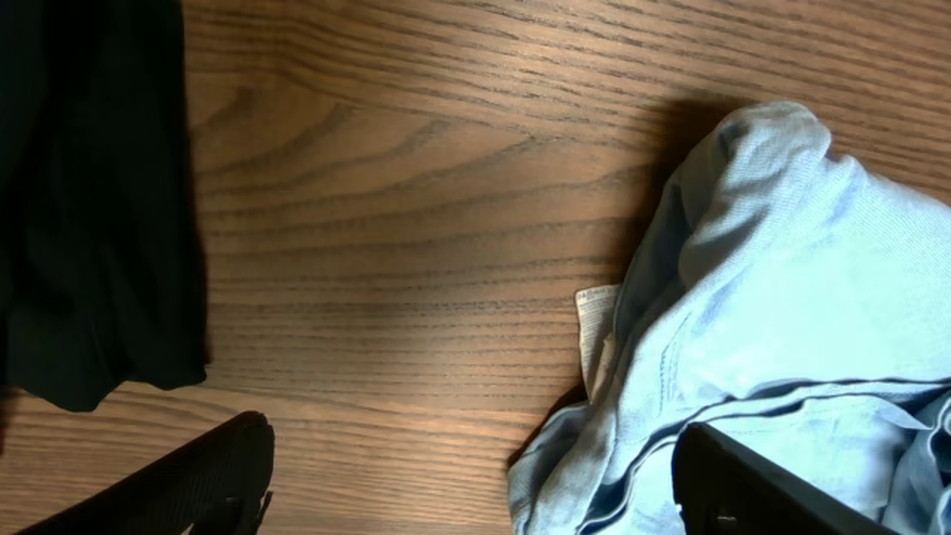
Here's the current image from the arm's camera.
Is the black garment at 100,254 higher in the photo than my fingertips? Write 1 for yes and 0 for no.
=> 1.
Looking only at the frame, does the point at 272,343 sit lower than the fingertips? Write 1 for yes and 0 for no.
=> 0.
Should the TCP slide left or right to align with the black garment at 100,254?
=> I'd say left.
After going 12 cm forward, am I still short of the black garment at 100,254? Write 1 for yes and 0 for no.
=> 0
